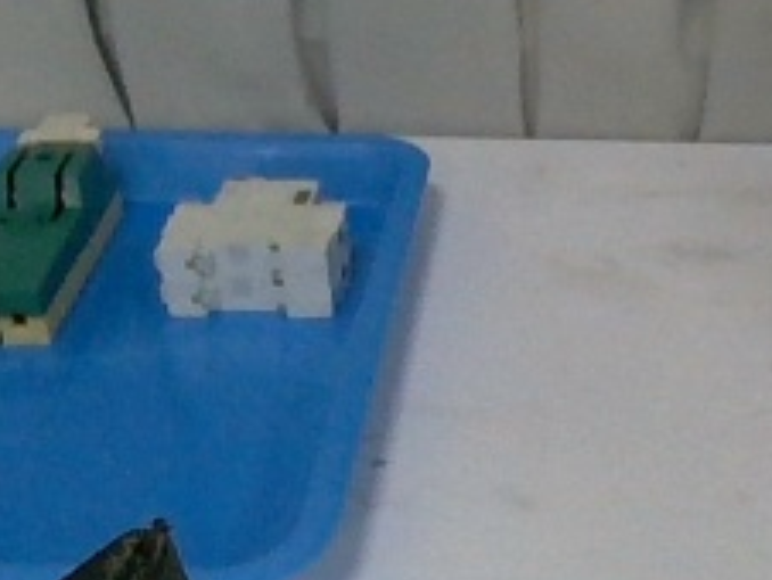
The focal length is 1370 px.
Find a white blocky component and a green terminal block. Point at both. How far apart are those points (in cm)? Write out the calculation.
White blocky component: pixel (264, 243), depth ≈ 57.9 cm
Green terminal block: pixel (15, 284), depth ≈ 57.1 cm
Offset in the image plane ≈ 10.5 cm
Depth offset = 57.9 - 57.1 = 0.8 cm
Total distance = √(offset in the image plane² + depth offset²) = √(10.5² + 0.8²) = 10.5 cm
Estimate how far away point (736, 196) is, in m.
0.709
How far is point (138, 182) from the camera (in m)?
0.690
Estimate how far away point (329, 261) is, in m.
0.587
